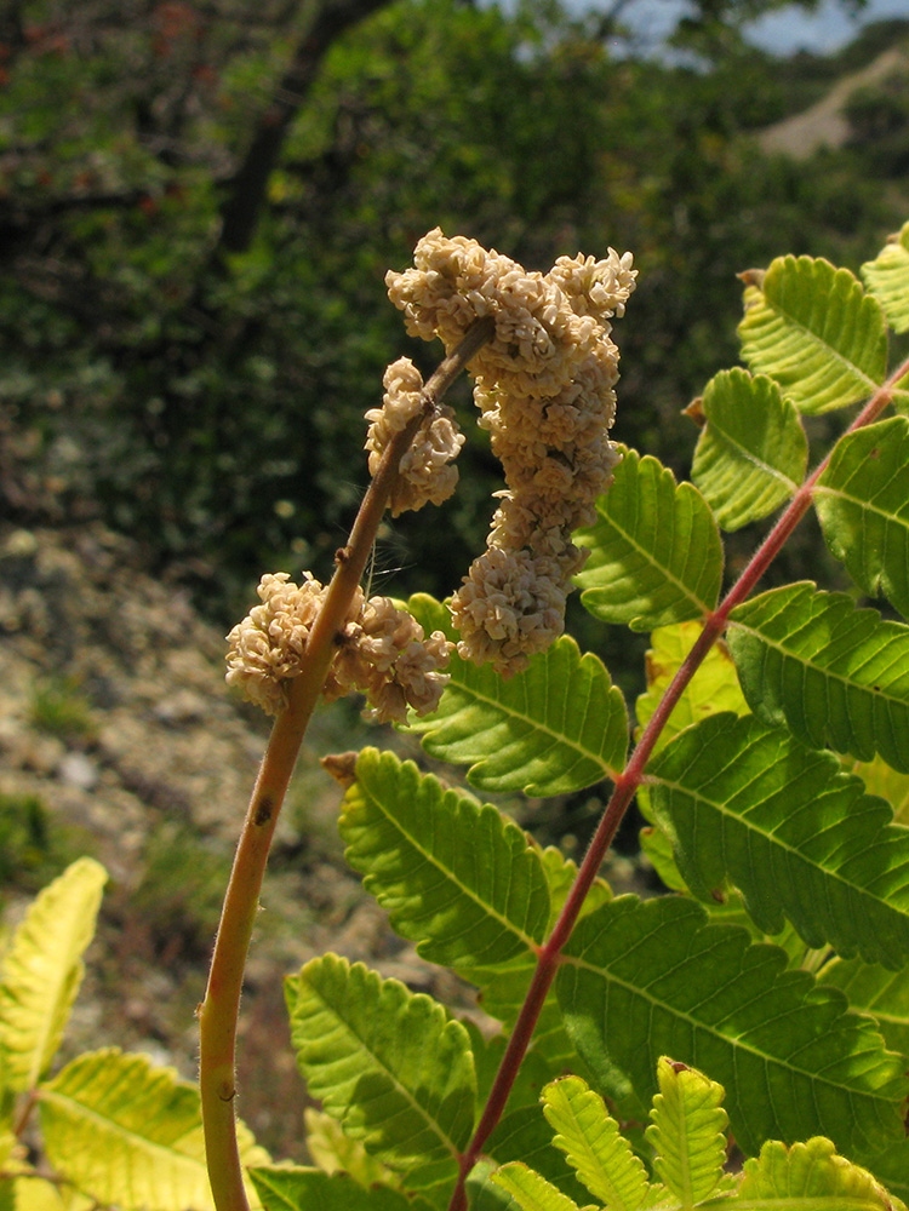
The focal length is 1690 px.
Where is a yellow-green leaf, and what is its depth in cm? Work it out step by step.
Position in the image: (815, 333)
Edge pixels: (766, 273), (864, 396)
Span in the image = √((864 - 766)² + (396 - 273)²) = 157 px
Physical span ≈ 2.8 cm
Distance = focal length · physical span / span in the image = 1690 · 2.8 / 157 = 30.1 cm
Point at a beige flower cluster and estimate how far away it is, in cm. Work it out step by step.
Position in the image: (527, 420)
Edge pixels: (516, 264), (524, 664)
Span in the image = √((524 - 516)² + (664 - 264)²) = 400 px
Physical span ≈ 5.2 cm
Distance = focal length · physical span / span in the image = 1690 · 5.2 / 400 = 22.0 cm
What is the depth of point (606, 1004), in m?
0.260
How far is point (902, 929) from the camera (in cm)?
25.2
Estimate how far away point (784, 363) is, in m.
0.299
